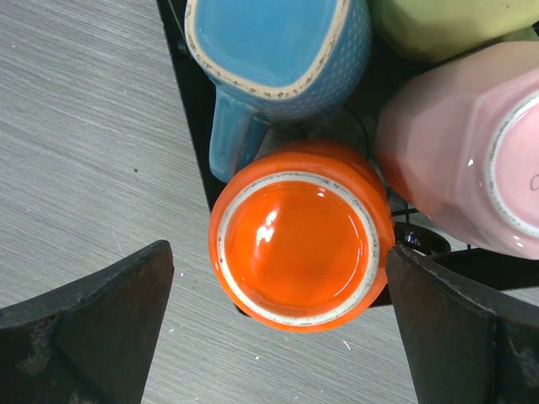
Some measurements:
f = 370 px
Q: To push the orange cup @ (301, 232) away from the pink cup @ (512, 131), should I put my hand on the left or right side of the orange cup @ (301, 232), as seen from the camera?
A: right
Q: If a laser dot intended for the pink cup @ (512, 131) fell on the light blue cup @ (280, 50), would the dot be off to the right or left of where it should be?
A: left
